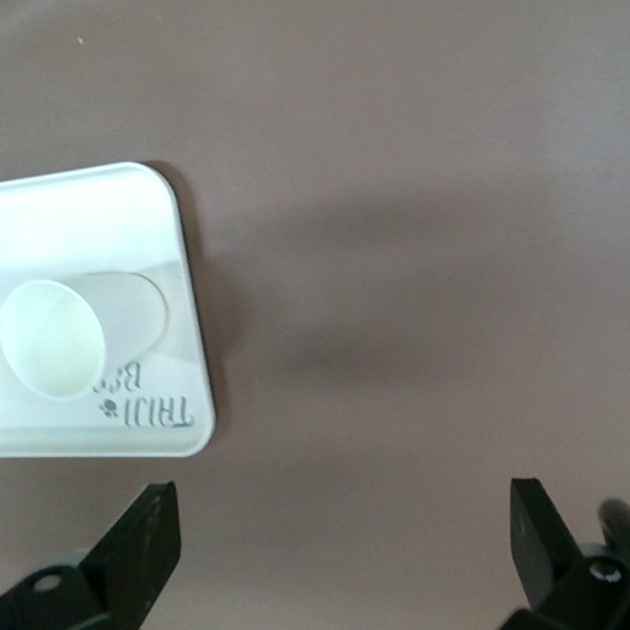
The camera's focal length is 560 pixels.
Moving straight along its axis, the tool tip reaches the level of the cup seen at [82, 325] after 196 mm.
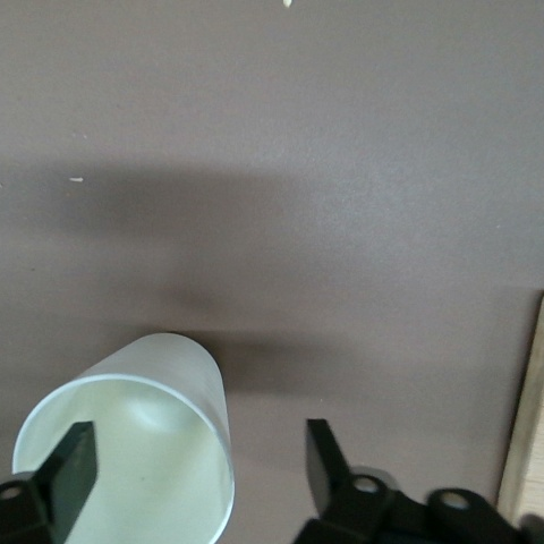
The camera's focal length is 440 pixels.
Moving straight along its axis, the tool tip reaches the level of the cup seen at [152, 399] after 60 mm.
